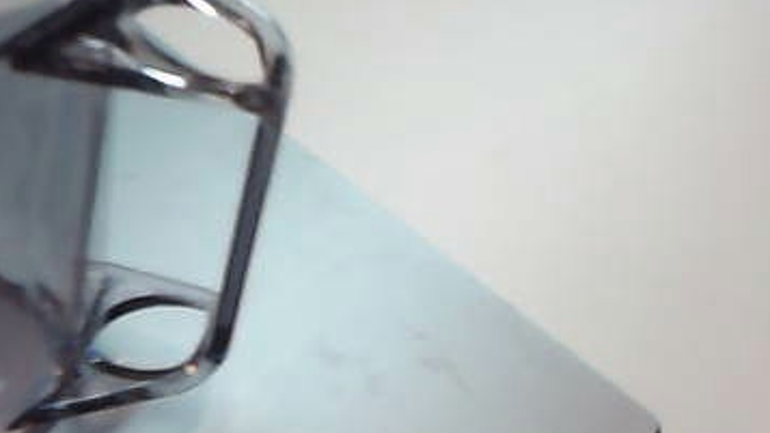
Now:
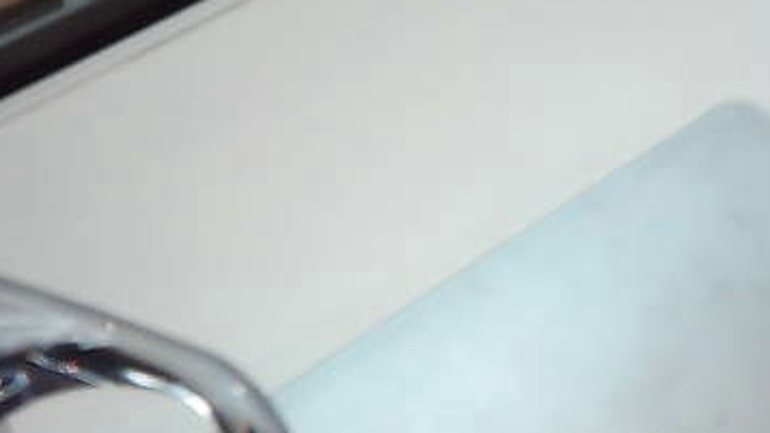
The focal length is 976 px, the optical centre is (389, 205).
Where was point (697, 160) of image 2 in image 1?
hidden
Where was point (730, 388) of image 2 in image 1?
out of view
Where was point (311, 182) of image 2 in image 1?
out of view
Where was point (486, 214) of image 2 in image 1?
out of view
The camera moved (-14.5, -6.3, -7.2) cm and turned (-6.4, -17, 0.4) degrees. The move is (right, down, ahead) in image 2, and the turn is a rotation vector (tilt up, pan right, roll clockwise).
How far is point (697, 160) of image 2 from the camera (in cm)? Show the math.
Match in image 1: hidden, so can't triangulate
Depth by eye ≈ 37.9 cm
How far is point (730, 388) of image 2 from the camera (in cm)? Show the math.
Match in image 1: out of view, so can't triangulate
Depth by eye ≈ 31.5 cm
